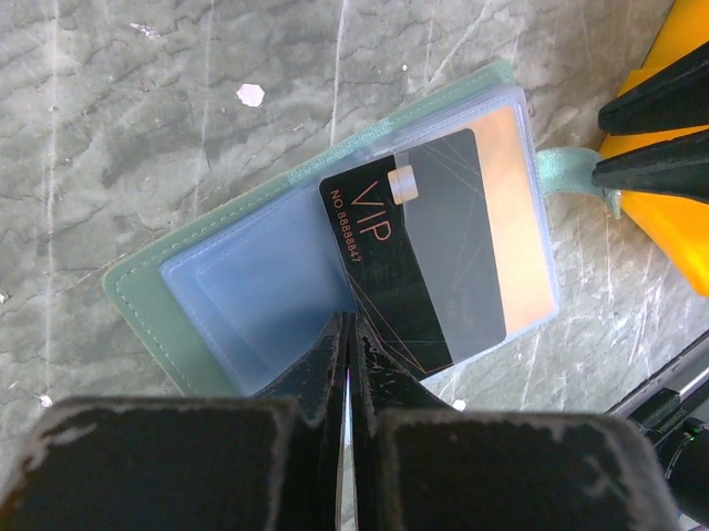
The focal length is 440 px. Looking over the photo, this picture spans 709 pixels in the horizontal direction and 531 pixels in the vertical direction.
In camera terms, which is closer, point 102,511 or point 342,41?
point 102,511

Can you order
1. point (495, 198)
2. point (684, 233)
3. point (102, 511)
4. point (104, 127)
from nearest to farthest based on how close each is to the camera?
point (102, 511)
point (104, 127)
point (495, 198)
point (684, 233)

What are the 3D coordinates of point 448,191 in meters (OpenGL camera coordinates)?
(0.032, 0.026, -0.146)

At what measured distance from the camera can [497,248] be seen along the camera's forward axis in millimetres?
162

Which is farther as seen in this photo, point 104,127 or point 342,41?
point 342,41

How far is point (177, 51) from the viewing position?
114 millimetres

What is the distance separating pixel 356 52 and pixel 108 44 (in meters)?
0.07

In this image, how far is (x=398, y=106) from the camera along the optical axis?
0.491ft

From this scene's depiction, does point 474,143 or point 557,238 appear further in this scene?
point 557,238

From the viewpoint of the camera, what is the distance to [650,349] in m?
0.28

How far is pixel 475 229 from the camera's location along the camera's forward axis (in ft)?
0.51

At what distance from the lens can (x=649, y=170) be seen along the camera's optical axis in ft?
0.43

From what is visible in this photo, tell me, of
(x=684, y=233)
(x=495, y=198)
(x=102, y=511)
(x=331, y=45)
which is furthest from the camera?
(x=684, y=233)

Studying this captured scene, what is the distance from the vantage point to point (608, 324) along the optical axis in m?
0.25

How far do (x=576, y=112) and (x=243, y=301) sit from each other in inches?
6.64

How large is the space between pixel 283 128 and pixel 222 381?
0.08 meters

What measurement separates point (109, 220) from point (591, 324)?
0.784 ft

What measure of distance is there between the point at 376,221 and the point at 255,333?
0.174 feet

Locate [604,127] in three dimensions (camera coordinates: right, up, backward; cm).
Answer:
(9.2, 5.1, -15.7)

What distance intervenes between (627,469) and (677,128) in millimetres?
164

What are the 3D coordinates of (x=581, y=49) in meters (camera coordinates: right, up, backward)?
(0.099, 0.096, -0.187)

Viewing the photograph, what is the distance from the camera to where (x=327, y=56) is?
0.438 feet

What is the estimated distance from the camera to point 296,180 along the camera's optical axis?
13.5 centimetres
